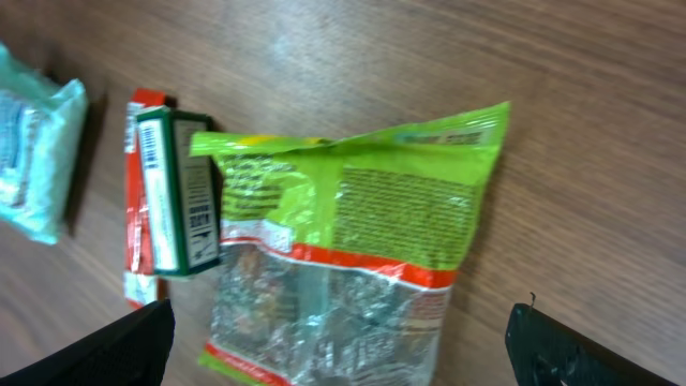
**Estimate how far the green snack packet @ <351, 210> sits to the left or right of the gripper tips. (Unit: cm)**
0.5 centimetres right

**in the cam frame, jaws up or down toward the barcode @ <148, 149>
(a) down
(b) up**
b

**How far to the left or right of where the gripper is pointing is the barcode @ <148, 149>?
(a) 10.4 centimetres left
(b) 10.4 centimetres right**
a

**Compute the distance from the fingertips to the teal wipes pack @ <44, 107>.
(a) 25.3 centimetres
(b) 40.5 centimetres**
a

